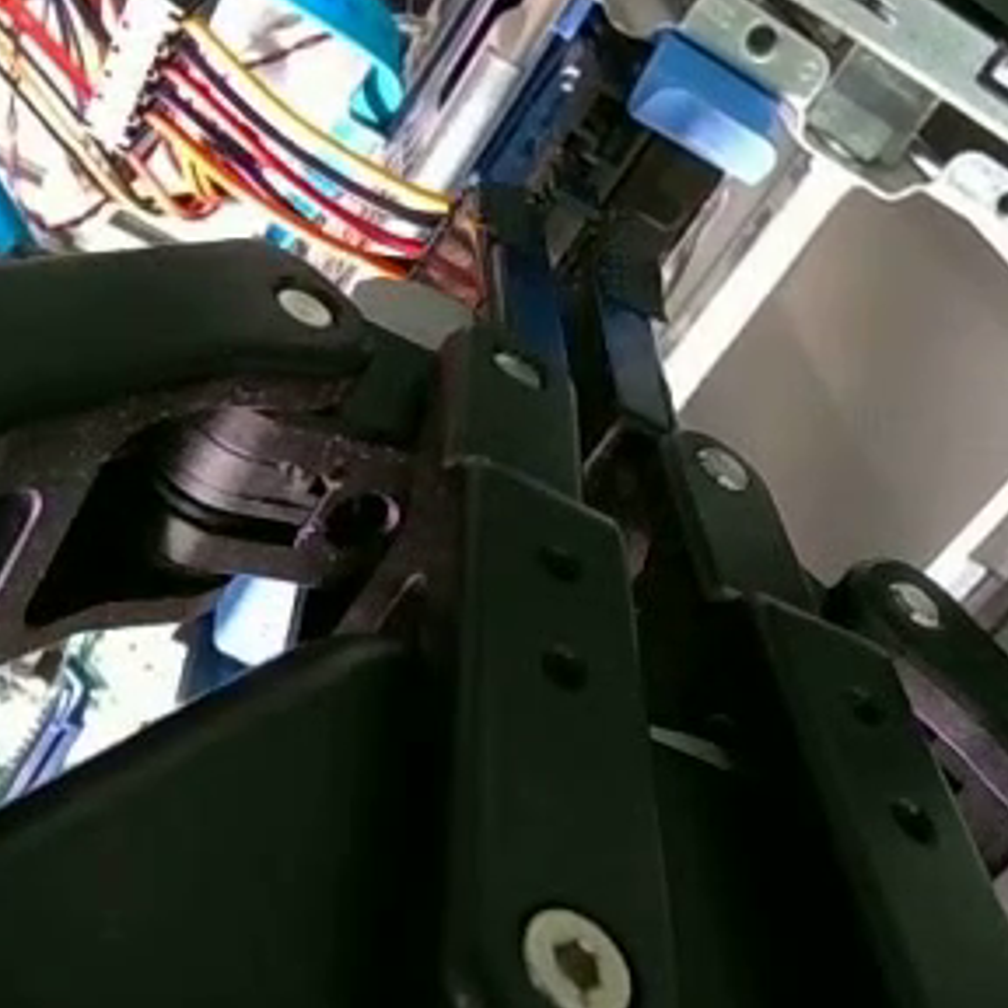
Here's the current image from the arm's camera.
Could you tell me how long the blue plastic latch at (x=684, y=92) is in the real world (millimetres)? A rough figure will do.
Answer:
17 mm
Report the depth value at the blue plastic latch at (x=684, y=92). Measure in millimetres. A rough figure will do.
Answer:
151 mm
